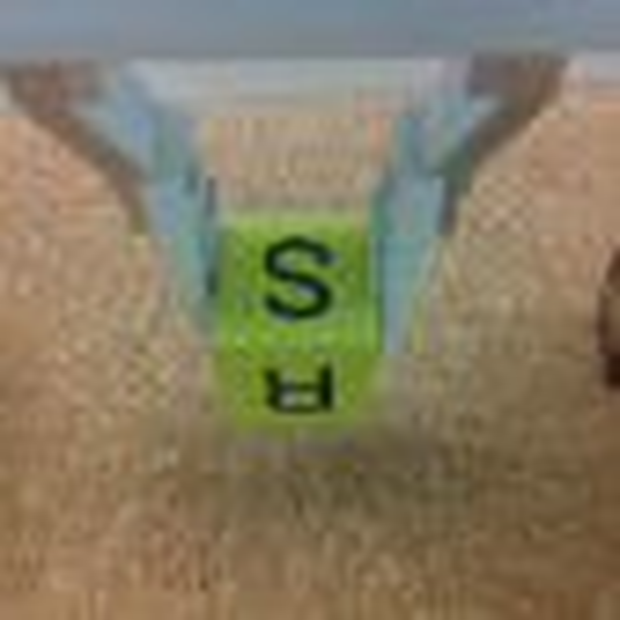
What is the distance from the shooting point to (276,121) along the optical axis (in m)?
0.36

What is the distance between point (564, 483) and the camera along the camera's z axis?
0.24 metres

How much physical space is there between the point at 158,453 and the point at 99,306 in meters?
0.07

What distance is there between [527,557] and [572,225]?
14.7 centimetres

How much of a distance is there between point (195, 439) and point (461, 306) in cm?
10.8

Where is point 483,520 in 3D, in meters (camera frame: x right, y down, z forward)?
(0.049, 0.061, 0.228)

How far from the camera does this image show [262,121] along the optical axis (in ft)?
1.18

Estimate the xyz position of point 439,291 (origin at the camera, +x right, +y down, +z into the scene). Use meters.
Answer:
(0.045, -0.007, 0.290)

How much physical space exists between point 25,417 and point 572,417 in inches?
6.94

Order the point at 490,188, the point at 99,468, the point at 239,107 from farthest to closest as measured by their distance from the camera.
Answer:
the point at 239,107 → the point at 490,188 → the point at 99,468

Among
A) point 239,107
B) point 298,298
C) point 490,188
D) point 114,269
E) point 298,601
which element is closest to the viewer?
point 298,298

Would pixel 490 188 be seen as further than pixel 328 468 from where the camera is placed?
Yes

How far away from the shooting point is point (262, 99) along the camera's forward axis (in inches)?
14.64

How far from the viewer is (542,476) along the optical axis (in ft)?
0.78

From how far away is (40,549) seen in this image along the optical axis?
222 mm

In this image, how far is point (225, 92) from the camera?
0.37 metres

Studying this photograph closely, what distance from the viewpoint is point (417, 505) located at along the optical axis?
23.1cm

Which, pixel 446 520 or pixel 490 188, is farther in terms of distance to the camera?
pixel 490 188

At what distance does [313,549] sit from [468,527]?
45 mm

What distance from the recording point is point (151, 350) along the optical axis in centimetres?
27.1

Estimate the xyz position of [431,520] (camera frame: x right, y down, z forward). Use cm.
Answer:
(3.3, 6.1, 22.8)

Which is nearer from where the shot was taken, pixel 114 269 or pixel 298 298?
pixel 298 298

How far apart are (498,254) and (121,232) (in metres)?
0.15
